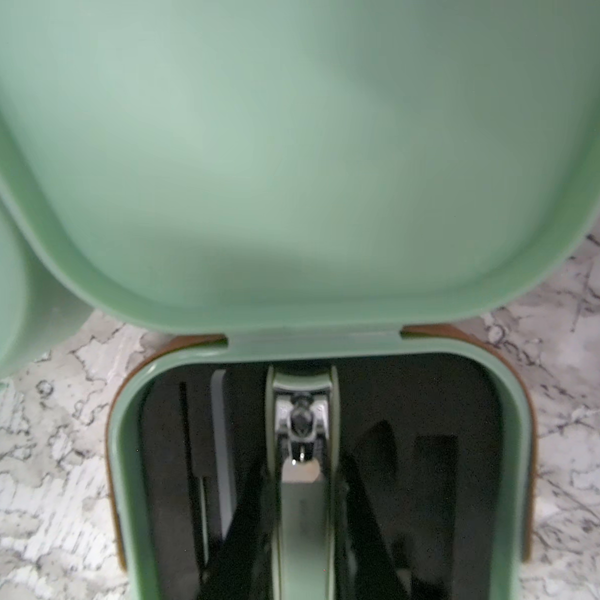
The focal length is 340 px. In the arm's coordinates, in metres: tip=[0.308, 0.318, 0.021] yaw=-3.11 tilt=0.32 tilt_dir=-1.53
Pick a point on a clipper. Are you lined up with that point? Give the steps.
Clipper: at (305, 513)
Where the gripper would land: (305, 483)
Error right in the picture ≈ 0.000 m
Error up in the picture ≈ -0.002 m
Picture right, in the arm's axes = (cos(yaw), sin(yaw)) = (cos(-3.11), sin(-3.11)) = (-1.000, -0.032)
Picture up, in the arm's axes = (-sin(yaw), cos(yaw)) = (0.032, -1.000)
Move = error right · picture right + error up · picture up = 0.000 · (-1.000, -0.032) + (-0.002) · (0.032, -1.000) = (0.000, 0.002) m
Target = tip + move = (0.308, 0.318) + (0.000, 0.002) = (0.308, 0.320) m
Length of the move = √(0.000² + 0.002²) = 0.002 m
Lined up (within 0.02 m)? 0.002 < 0.02, so yes
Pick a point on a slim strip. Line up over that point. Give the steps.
Slim strip: at (220, 441)
Where the gripper would land: (305, 483)
Error right in the picture ≈ -0.025 m
Error up in the picture ≈ 0.011 m
Picture right, in the arm's axes = (cos(yaw), sin(yaw)) = (cos(-3.11), sin(-3.11)) = (-1.000, -0.032)
Picture up, in the arm's axes = (-sin(yaw), cos(yaw)) = (0.032, -1.000)
Move = error right · picture right + error up · picture up = -0.025 · (-1.000, -0.032) + 0.011 · (0.032, -1.000) = (0.025, -0.010) m
Target = tip + move = (0.308, 0.318) + (0.025, -0.010) = (0.333, 0.308) m
Length of the move = √(0.025² + (-0.010)²) = 0.027 m
Lined up before moving (within 0.02 m)? 0.027 ≥ 0.02, so no
